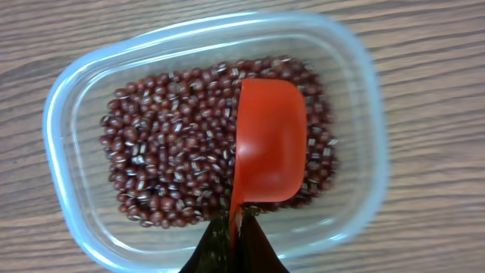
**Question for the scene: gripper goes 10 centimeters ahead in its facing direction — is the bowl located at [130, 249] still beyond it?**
no

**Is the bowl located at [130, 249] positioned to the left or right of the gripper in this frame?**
left

